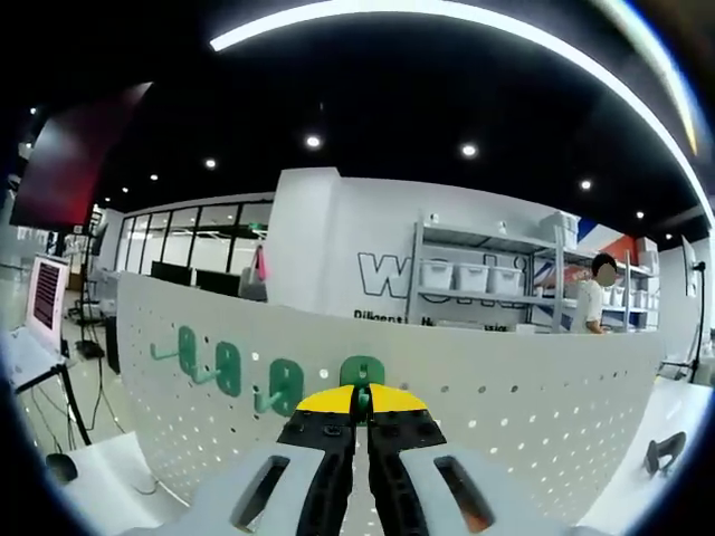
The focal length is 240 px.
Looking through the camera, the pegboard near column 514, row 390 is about 0.4ft away.
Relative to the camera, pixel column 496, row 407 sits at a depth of 0.4ft.
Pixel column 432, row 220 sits 6.5ft from the camera.
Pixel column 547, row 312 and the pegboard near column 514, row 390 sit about 9.8ft from each other.
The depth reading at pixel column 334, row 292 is 8.6ft.
